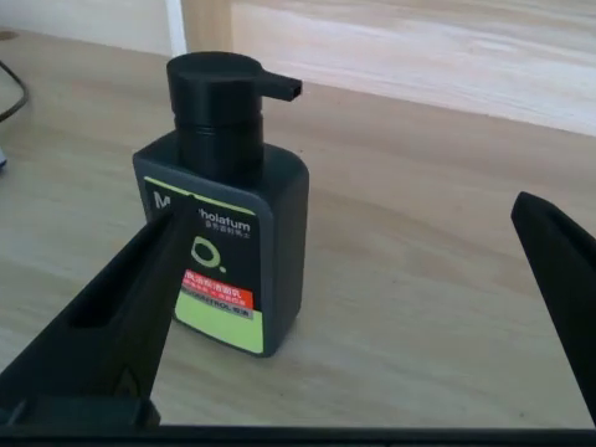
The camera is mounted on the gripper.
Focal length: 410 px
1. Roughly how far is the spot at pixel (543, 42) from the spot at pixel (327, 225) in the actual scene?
Straight-line distance, the spot at pixel (543, 42) to the spot at pixel (327, 225): 12.0 inches.
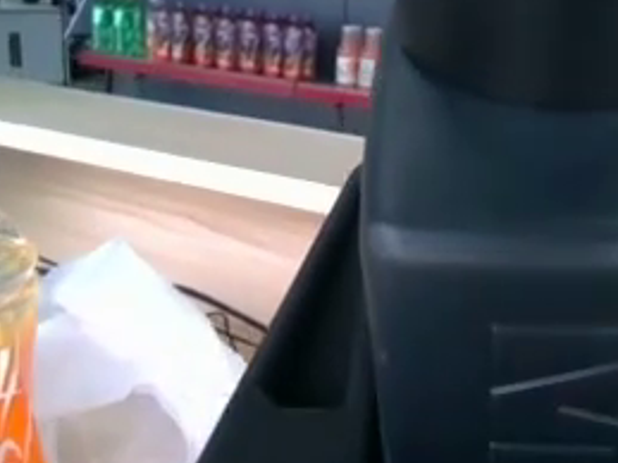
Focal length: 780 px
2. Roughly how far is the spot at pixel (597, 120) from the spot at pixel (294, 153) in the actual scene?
Straight-line distance, the spot at pixel (597, 120) to the spot at pixel (294, 153): 18.3 inches.
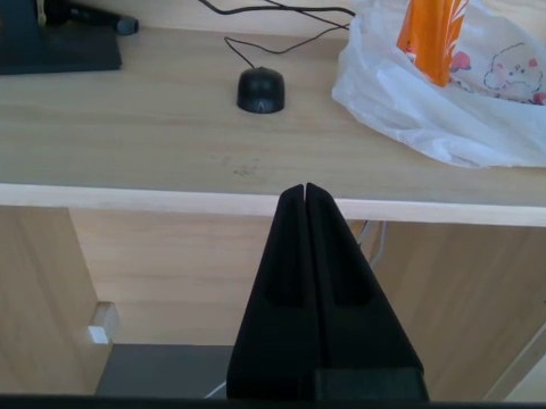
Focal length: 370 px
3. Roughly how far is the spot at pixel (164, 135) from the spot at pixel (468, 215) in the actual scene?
Straight-line distance, the spot at pixel (164, 135) to the spot at pixel (468, 215): 10.3 inches.
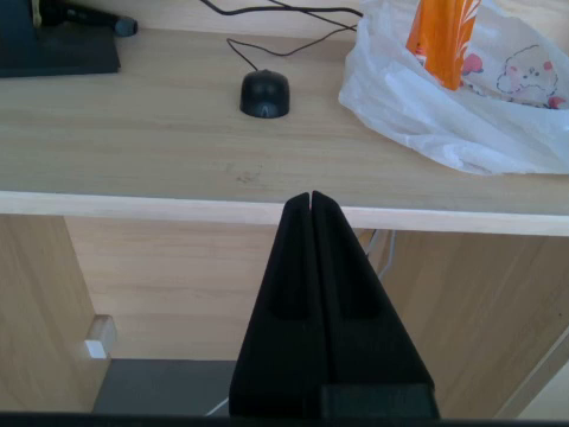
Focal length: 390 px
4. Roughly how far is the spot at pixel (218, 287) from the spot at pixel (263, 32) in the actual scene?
Straight-line distance, the spot at pixel (218, 287) to the spot at pixel (263, 32): 23.8 inches.
